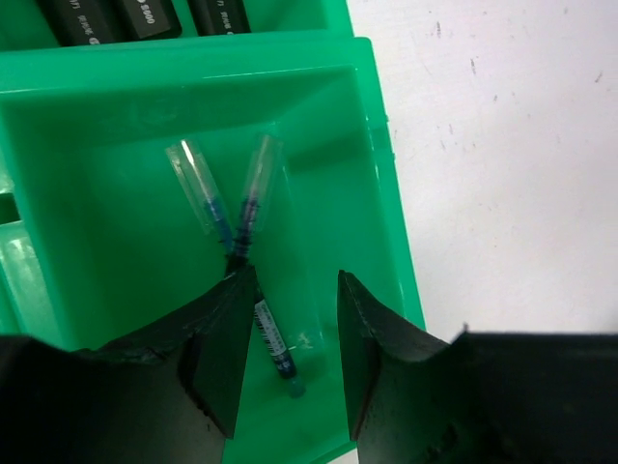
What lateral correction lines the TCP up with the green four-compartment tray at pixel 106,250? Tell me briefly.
8.3 cm to the left to line up with the green four-compartment tray at pixel 106,250.
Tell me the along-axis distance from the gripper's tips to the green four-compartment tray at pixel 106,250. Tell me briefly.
About 1.7 cm along the axis.
